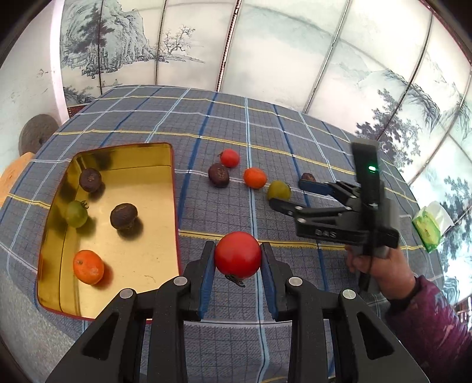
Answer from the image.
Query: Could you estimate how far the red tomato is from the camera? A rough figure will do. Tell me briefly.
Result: Its depth is about 10 cm.
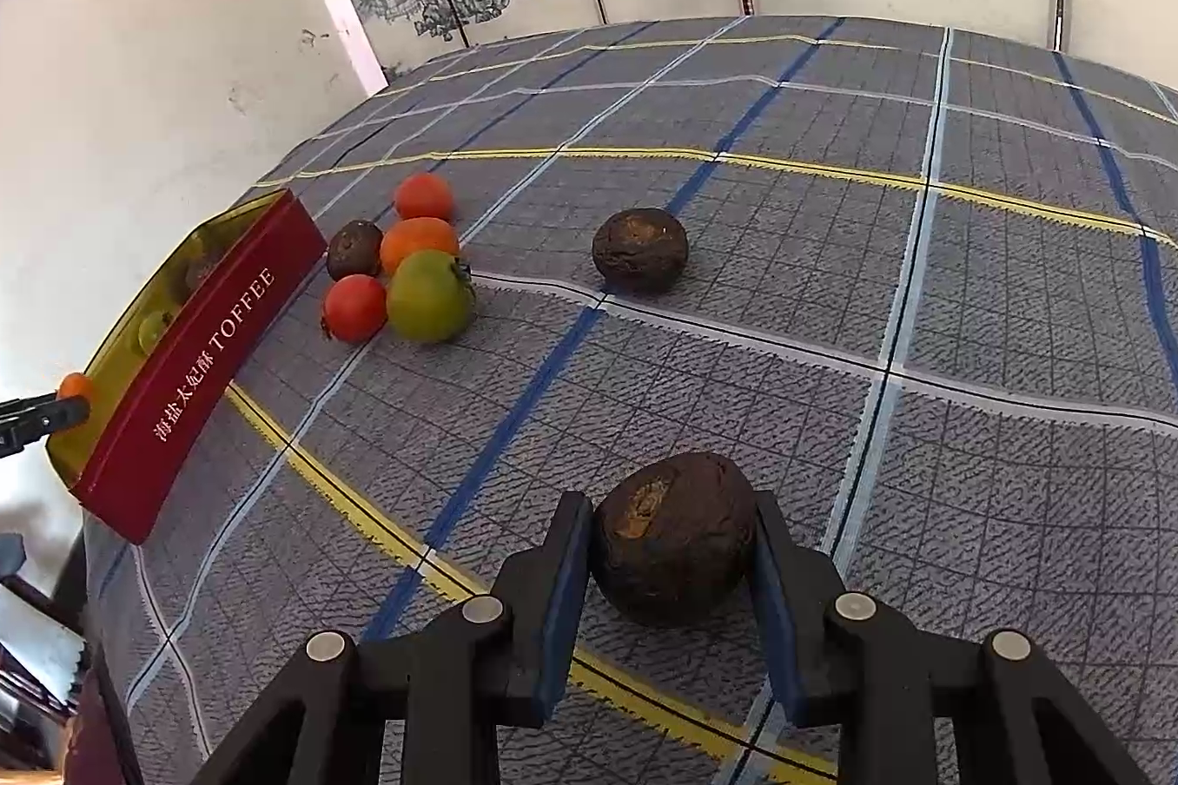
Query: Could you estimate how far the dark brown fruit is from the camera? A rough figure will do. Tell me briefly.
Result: Its depth is about 10 cm.
